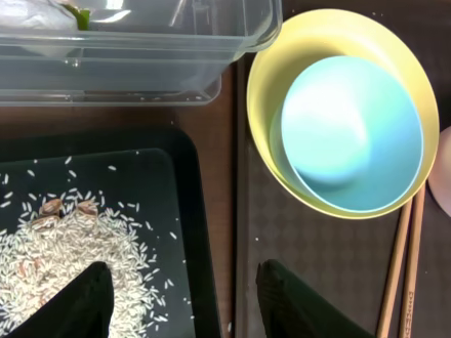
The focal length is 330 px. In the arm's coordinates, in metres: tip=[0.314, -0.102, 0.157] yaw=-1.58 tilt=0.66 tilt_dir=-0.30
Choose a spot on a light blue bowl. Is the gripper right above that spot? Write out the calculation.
Light blue bowl: pixel (351, 129)
Going straight down, the gripper lands at: (133, 240)
Error right in the image ~ 0.191 m
Error up in the image ~ 0.098 m
Image right, in the arm's axes = (cos(yaw), sin(yaw)) = (cos(-1.58), sin(-1.58)) = (-0.009, -1.000)
Image up, in the arm's axes = (-sin(yaw), cos(yaw)) = (1.000, -0.009)
Move = error right * image right + error up * image up = 0.191 * (-0.009, -1.000) + 0.098 * (1.000, -0.009) = (0.096, -0.192) m
New position = tip + move = (0.314, -0.102) + (0.096, -0.192) = (0.410, -0.294) m
Length of the move = sqrt(0.096**2 + (-0.192)**2) = 0.215 m
Lined up (within 0.02 m)? 0.215 >= 0.02, so no
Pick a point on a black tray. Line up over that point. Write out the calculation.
Black tray: pixel (153, 180)
Going straight down, the gripper lands at: (133, 240)
Error right in the image ~ 0.014 m
Error up in the image ~ 0.046 m
Image right, in the arm's axes = (cos(yaw), sin(yaw)) = (cos(-1.58), sin(-1.58)) = (-0.009, -1.000)
Image up, in the arm's axes = (-sin(yaw), cos(yaw)) = (1.000, -0.009)
Move = error right * image right + error up * image up = 0.014 * (-0.009, -1.000) + 0.046 * (1.000, -0.009) = (0.046, -0.014) m
New position = tip + move = (0.314, -0.102) + (0.046, -0.014) = (0.360, -0.116) m
Length of the move = sqrt(0.046**2 + (-0.014)**2) = 0.048 m
Lined up before the move (within 0.02 m)? 0.048 >= 0.02, so no
